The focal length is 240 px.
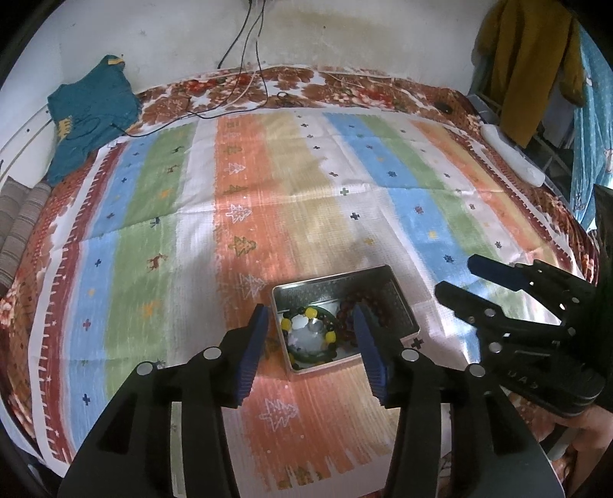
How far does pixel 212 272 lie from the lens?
0.298 meters

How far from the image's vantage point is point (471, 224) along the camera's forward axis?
16.97 inches

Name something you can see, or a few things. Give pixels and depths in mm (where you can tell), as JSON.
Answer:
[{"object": "yellow-and-black bead bracelet", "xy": [308, 333]}, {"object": "striped cloth", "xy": [245, 199], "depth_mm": 388}]

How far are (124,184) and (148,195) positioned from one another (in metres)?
0.102

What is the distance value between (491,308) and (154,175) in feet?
1.875

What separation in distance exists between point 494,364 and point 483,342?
0.017 m

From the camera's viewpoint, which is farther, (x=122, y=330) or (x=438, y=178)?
(x=438, y=178)

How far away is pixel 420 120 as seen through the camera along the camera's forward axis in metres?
0.741

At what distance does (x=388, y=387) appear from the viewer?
0.216ft

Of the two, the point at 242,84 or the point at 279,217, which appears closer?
the point at 279,217

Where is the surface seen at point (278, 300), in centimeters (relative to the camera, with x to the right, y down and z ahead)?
(-3.5, 5.3, 25.3)

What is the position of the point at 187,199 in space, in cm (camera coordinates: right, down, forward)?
(-22.2, -9.7, 37.5)

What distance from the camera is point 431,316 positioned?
0.945 ft

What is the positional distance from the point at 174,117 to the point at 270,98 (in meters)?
0.327

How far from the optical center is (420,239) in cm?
38.0

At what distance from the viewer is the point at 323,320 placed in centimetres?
27.7

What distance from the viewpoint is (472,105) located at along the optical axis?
2.786 feet

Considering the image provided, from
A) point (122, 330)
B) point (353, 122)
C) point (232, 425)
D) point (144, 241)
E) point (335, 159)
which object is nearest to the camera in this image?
point (232, 425)
